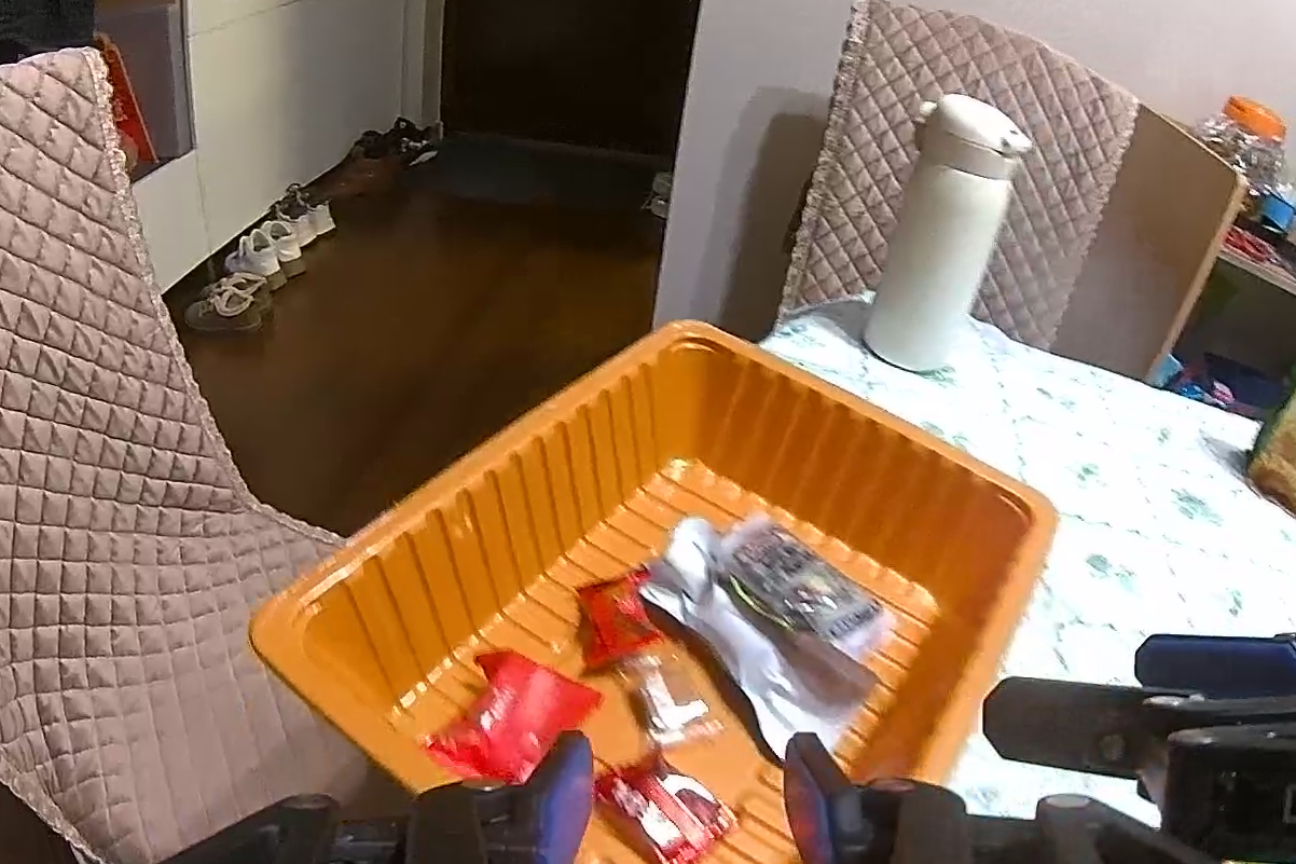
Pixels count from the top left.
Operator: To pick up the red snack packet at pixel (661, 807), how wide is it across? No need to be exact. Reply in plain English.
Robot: About 3 centimetres, judging by the image.
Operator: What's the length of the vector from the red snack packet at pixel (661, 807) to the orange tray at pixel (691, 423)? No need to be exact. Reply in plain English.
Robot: About 21 centimetres apart.
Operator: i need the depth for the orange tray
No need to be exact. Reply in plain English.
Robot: Maybe 41 centimetres.
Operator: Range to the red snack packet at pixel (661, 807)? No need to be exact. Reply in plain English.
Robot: 27 centimetres, roughly.
